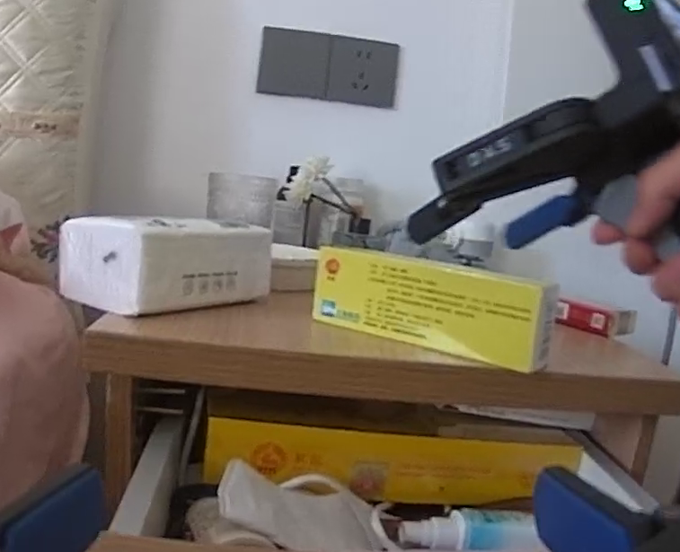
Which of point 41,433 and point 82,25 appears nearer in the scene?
point 41,433

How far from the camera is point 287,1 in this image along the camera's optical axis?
77.7cm

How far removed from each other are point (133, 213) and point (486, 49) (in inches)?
19.49

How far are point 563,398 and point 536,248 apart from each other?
19.79 inches

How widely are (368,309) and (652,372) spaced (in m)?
0.203

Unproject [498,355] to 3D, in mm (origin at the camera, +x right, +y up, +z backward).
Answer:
(95, -47, -389)

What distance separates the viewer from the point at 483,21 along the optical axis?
0.813 m

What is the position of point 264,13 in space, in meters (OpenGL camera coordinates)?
(-0.092, 0.327, -0.775)

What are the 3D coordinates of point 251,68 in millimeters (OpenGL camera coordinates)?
(-108, 256, -784)

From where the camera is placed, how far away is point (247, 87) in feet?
2.585

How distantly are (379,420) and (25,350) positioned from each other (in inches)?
11.01

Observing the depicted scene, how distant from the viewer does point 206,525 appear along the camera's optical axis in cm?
35.8

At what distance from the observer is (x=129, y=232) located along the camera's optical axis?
1.303 feet

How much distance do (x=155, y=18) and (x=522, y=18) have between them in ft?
1.520

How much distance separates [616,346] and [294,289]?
27.7 cm

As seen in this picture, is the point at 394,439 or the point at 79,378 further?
the point at 79,378

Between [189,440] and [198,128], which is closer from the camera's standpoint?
[189,440]

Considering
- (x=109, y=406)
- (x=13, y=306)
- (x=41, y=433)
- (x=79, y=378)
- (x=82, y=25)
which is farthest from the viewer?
(x=82, y=25)

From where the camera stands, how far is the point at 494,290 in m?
0.389

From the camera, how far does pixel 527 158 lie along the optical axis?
0.289 m

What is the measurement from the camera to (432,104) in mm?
822

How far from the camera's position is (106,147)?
30.35 inches

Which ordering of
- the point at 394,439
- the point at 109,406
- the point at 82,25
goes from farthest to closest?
the point at 82,25
the point at 394,439
the point at 109,406
